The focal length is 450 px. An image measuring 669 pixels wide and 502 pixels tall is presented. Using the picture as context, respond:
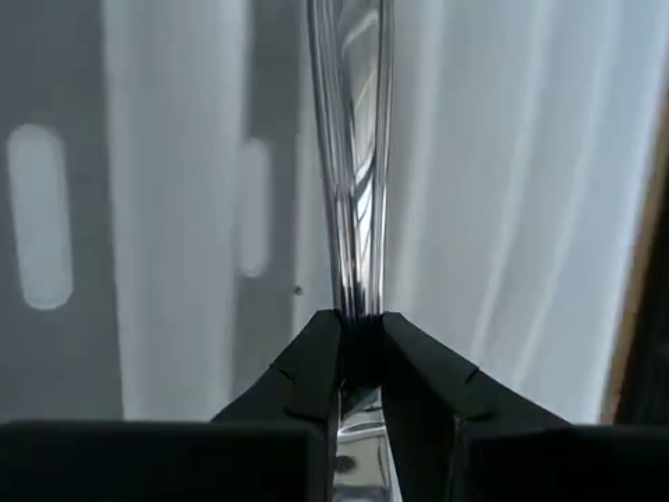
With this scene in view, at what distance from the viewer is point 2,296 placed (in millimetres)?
94

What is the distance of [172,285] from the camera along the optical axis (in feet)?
0.39

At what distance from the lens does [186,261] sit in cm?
11.9

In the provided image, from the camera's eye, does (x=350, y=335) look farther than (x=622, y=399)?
No

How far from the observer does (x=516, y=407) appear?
0.206ft

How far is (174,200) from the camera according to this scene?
115mm

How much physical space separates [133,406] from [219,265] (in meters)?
0.04

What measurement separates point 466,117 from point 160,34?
11.8cm

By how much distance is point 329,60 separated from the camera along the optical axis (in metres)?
0.10

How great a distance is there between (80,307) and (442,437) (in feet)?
0.29

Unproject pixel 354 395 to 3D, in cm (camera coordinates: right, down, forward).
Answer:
(0.4, 3.1, 9.6)

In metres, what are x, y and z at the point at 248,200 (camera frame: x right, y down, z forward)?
(-0.025, -0.014, 0.127)

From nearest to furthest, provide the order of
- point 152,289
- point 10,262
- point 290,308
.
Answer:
1. point 10,262
2. point 152,289
3. point 290,308

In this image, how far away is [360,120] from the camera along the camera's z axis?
0.10m

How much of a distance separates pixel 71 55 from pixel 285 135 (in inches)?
2.27

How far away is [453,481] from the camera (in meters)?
0.06

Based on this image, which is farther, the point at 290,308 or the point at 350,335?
the point at 290,308

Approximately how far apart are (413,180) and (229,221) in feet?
0.25

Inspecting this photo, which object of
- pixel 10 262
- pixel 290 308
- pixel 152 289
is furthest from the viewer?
pixel 290 308

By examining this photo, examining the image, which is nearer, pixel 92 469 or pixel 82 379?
pixel 92 469

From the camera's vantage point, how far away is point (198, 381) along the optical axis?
0.13 meters

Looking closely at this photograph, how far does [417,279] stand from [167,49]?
120 millimetres

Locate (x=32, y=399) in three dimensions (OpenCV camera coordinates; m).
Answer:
(-0.073, 0.036, 0.103)
